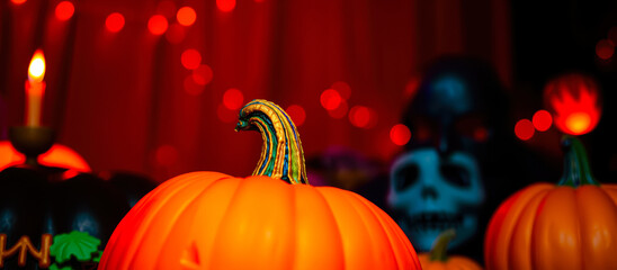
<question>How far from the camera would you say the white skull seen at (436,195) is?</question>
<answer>Maybe 144.0 cm.</answer>
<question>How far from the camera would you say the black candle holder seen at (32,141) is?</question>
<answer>Maybe 104.9 cm.</answer>
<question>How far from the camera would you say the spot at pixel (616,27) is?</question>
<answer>Maybe 194.1 cm.</answer>
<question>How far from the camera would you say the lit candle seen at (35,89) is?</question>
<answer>Maybe 109.8 cm.</answer>
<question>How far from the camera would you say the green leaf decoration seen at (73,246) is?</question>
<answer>Maybe 94.4 cm.</answer>
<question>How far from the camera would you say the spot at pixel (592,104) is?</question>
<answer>Maybe 189.7 cm.</answer>
